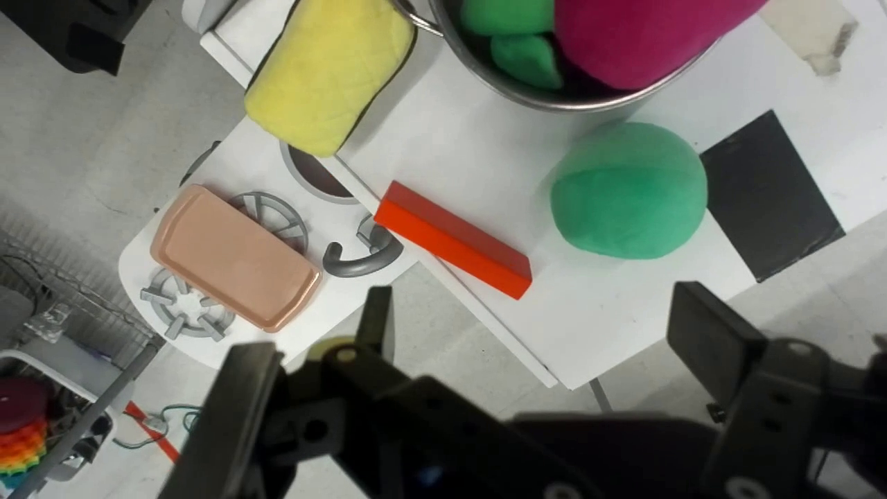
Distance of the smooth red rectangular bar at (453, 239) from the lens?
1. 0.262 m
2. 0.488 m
1.
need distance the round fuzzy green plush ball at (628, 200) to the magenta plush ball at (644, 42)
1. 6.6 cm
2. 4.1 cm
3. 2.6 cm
1.
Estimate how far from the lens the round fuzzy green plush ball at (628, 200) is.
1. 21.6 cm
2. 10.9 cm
1.
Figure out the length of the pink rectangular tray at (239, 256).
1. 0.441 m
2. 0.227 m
2.
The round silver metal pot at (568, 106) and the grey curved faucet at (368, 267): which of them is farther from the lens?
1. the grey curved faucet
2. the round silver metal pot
1.
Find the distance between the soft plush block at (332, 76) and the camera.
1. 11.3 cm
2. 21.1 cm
2.
